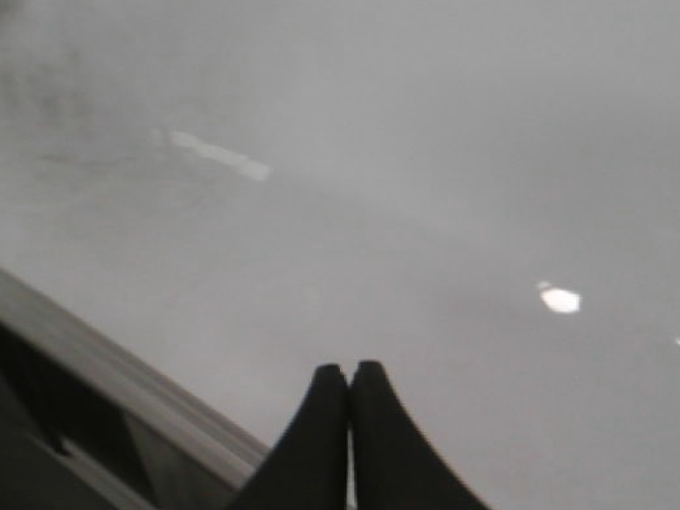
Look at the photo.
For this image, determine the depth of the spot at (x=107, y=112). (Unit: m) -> 0.267 m or so.
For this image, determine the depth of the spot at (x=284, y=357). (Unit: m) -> 0.224 m or so.
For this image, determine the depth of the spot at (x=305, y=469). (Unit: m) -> 0.080 m or so.
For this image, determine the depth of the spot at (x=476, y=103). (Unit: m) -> 0.200 m or so.
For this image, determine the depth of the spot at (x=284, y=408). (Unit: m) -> 0.226 m or so.
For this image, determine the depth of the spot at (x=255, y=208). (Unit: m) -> 0.237 m or so.
